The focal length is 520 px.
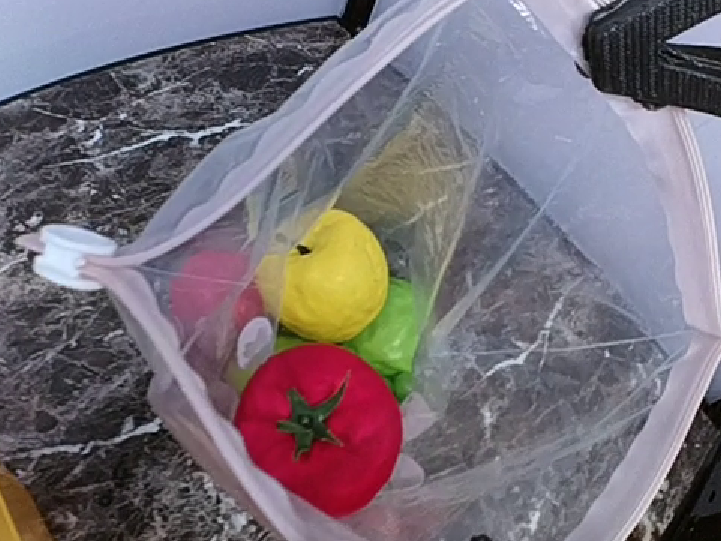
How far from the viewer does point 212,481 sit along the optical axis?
0.998 ft

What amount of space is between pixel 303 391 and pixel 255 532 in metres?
0.154

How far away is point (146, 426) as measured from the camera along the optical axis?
0.311 m

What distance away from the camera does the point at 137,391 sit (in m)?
0.322

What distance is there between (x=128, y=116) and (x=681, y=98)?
0.483m

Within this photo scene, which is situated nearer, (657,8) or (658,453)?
(657,8)

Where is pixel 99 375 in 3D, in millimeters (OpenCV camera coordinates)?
(-180, 71, 319)

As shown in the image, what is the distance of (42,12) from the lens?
0.407 meters

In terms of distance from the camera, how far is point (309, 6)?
0.650 meters

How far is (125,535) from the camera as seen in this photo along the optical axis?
267 millimetres

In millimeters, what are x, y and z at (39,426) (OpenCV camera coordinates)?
(-215, 102, 287)

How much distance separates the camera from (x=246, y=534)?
0.953ft

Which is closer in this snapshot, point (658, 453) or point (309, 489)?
point (658, 453)

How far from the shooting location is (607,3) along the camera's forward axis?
8.6 centimetres

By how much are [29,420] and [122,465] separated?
7.4cm

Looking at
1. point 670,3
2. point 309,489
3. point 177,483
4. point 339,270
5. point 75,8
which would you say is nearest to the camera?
point 670,3

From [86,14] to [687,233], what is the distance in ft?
1.848

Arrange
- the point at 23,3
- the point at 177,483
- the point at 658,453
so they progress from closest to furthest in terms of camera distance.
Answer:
1. the point at 658,453
2. the point at 177,483
3. the point at 23,3

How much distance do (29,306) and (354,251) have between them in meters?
0.251

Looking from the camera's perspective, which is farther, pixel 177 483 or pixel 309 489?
pixel 177 483

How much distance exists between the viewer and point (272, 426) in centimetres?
19.7

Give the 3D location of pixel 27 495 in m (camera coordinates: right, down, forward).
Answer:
(-0.190, 0.125, 0.230)

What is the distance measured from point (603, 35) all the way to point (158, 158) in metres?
0.425
